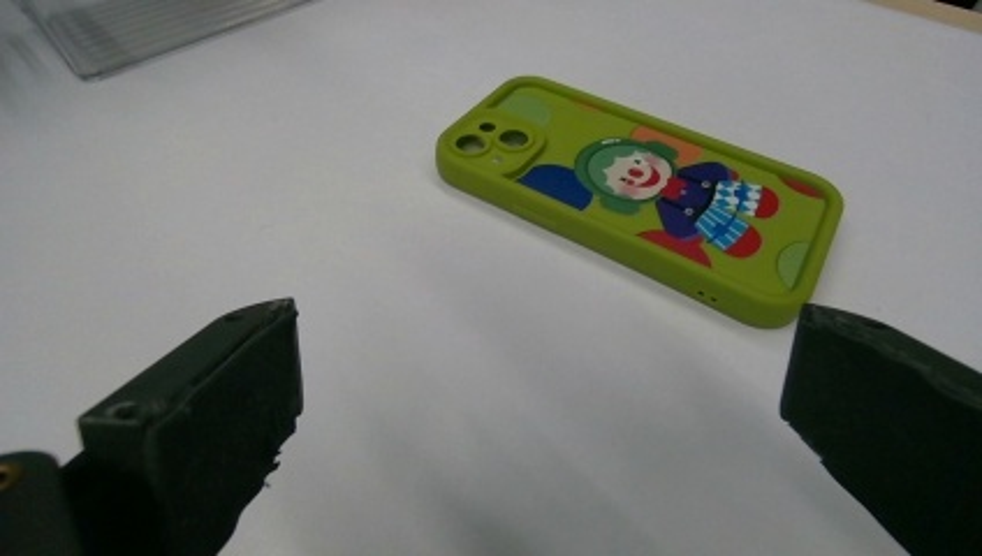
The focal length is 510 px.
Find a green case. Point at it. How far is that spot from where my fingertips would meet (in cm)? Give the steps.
Where the fingertips would meet: pixel (530, 307), depth ≈ 11.2 cm
Green case: pixel (707, 214), depth ≈ 18.6 cm
Ahead = object depth - fingertip depth = 18.6 - 11.2 = 7.4 cm
Right of the fingertips ≈ 7.1 cm
Down from the fingertips ≈ -3.0 cm
Total distance = √(ahead² + right² + down²) = √(7.4² + 7.1² + (-3.0)²) = 10.7 cm
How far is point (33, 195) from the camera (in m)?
0.215
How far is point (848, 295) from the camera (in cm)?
17.5
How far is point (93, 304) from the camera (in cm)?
17.9
